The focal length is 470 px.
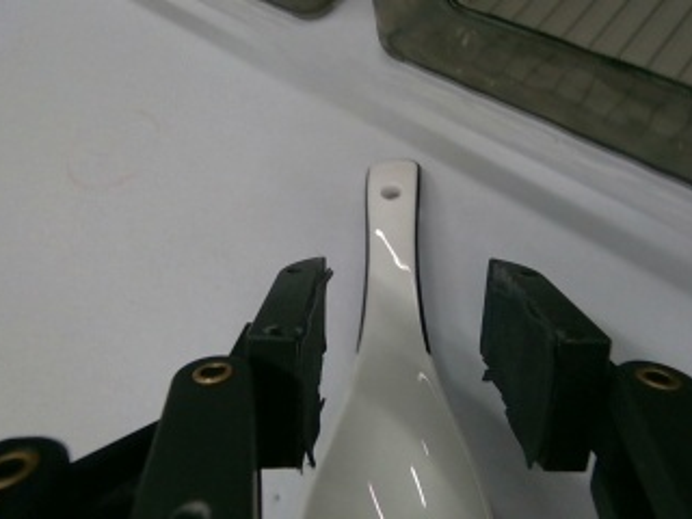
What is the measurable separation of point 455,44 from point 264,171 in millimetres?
77

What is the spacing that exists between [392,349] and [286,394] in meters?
0.042

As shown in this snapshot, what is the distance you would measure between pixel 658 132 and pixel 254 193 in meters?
0.125

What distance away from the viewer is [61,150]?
0.638ft

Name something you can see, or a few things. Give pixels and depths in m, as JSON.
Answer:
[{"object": "spoon", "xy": [392, 357], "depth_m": 0.103}]

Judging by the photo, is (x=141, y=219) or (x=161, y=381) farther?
(x=141, y=219)

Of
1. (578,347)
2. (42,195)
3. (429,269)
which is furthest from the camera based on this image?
(42,195)

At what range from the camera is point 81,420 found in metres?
0.139

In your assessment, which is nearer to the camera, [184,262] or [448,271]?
[448,271]

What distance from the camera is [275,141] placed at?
0.173 meters

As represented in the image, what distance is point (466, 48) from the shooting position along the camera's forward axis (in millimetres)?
150

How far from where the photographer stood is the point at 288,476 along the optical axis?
0.100 m

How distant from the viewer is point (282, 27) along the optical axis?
7.94 inches

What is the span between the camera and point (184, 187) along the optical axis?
17.2cm

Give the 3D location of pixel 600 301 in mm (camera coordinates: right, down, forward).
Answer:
(68, 11, 123)

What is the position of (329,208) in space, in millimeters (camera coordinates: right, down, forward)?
(-5, -17, 154)

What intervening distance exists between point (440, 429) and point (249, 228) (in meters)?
0.094

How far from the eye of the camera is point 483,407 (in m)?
0.113
